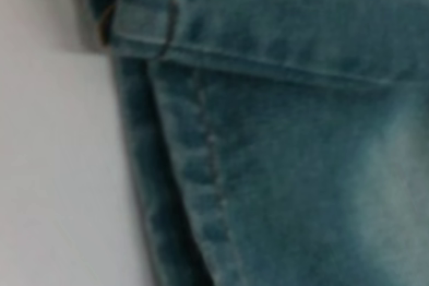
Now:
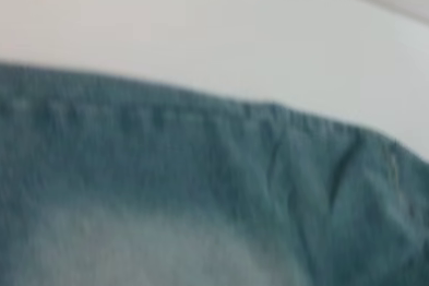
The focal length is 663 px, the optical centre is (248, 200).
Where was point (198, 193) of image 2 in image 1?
out of view
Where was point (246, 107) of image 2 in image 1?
out of view
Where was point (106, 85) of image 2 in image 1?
out of view
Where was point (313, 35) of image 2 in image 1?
out of view
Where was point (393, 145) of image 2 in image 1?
out of view
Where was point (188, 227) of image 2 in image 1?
out of view
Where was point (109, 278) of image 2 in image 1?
out of view
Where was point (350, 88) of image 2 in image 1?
out of view
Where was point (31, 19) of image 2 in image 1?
out of view
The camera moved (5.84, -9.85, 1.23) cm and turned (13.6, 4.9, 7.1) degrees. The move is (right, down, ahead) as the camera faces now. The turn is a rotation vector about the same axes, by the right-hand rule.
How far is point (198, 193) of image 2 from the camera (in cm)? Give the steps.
Match in image 1: out of view, so can't triangulate
Depth ≈ 34.8 cm
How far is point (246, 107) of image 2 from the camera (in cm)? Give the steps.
Match in image 1: out of view, so can't triangulate
Depth ≈ 40.6 cm
